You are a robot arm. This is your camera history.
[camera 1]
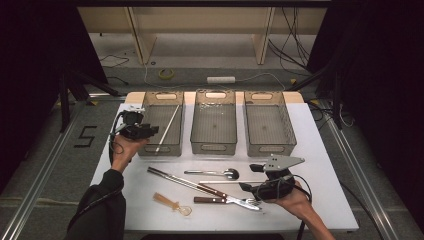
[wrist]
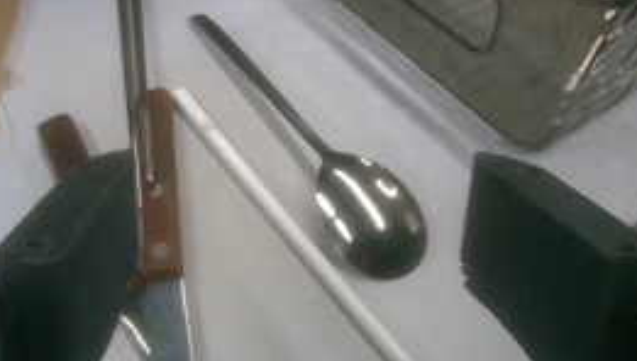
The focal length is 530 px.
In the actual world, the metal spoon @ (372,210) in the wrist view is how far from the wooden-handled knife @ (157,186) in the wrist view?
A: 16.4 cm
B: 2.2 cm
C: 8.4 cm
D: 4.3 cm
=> C
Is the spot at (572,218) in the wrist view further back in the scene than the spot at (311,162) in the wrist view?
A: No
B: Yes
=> A
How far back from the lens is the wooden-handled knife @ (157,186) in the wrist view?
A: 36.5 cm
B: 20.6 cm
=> B
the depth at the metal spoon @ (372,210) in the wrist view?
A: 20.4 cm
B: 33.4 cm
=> A
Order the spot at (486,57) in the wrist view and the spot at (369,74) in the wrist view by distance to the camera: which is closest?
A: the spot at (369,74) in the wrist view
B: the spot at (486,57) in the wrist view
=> B
